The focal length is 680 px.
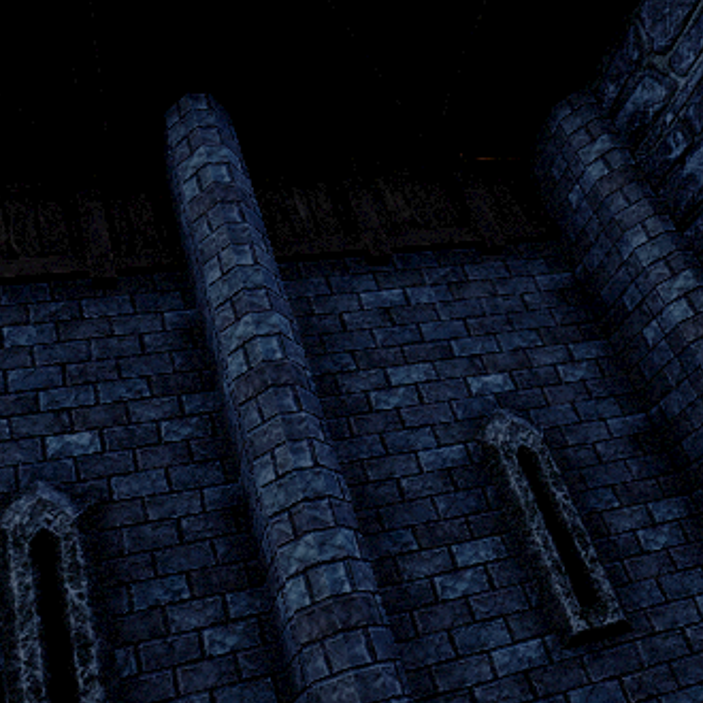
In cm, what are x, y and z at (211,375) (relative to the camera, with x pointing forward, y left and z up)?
(502, 103, -22)

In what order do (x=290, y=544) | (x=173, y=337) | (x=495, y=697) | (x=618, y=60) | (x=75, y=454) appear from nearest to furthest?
(x=290, y=544)
(x=495, y=697)
(x=75, y=454)
(x=173, y=337)
(x=618, y=60)

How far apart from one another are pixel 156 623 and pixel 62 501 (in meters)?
0.97

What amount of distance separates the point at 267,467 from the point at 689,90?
14.3ft

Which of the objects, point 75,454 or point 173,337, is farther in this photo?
point 173,337

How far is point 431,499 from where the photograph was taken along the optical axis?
4779 millimetres

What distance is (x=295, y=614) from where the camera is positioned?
11.2 ft

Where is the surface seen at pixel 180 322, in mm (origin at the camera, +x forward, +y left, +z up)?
(5245, 1306, 172)

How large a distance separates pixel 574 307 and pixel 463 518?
2.43m

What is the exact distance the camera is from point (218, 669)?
3.77 meters

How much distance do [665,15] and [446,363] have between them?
10.2 ft

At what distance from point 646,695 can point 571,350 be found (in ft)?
9.23

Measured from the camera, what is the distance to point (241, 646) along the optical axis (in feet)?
12.7

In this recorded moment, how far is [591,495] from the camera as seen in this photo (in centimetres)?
509

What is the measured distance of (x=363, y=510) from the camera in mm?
4614

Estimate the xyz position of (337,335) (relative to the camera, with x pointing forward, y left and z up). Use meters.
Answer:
(5.49, 0.12, 0.08)

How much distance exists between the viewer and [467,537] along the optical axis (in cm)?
466

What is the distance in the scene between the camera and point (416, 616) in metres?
4.23

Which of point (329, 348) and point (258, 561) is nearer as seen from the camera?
point (258, 561)

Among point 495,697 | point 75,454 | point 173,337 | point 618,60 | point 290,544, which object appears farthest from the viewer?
point 618,60

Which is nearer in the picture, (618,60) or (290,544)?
(290,544)

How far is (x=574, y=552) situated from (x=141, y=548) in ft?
9.71

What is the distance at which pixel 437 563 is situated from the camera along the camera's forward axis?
4.49 metres
